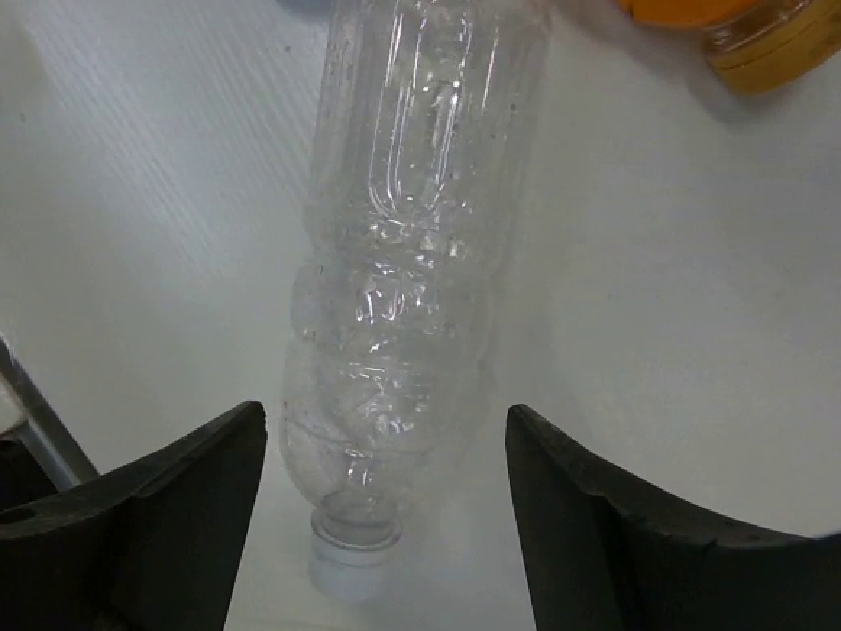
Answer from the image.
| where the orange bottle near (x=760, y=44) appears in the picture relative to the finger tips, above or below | above |
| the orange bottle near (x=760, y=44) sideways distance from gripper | 10.7 cm to the right |
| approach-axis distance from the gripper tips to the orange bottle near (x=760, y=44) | 8.9 cm |
